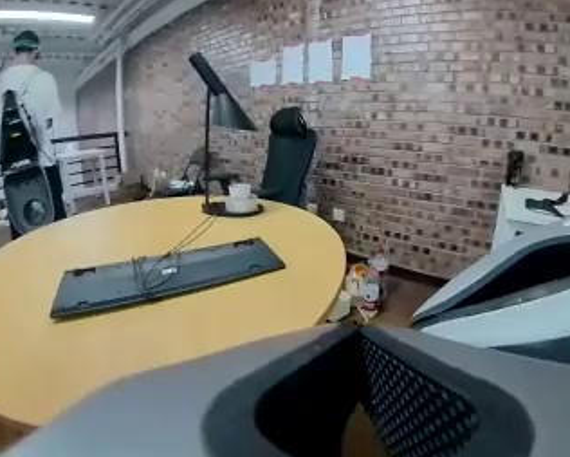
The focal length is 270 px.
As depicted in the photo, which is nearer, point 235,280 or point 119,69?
point 235,280

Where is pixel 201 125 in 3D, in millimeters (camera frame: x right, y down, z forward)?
(-1012, -1166, 3086)

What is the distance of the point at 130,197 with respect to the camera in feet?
14.99

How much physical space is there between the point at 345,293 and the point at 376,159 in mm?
920

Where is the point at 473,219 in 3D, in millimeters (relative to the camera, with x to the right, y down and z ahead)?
(1146, -30, 1418)

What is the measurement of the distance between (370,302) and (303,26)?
81.51 inches

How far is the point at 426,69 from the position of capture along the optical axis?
1.34m

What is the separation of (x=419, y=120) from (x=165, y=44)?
3.64 meters

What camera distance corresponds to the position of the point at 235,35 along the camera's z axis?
2.33 meters

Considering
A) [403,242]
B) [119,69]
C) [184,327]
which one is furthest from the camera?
[119,69]

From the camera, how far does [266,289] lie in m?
0.48

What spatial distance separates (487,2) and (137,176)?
18.026ft

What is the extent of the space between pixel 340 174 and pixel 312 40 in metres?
1.07

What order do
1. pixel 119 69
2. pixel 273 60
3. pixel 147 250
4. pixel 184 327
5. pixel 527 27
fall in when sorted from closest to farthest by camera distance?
pixel 184 327 → pixel 147 250 → pixel 527 27 → pixel 273 60 → pixel 119 69

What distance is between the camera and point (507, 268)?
0.10 m

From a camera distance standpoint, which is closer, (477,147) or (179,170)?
(477,147)

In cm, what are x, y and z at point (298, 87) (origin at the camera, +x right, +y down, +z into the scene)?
(7.1, -110.9, 199.7)

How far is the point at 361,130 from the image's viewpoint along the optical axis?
1757mm

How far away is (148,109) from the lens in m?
3.98

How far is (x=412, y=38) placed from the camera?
1.33 meters

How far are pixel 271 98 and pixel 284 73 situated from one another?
0.25 meters

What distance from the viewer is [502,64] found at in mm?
1034

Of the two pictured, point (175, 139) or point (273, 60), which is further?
point (175, 139)
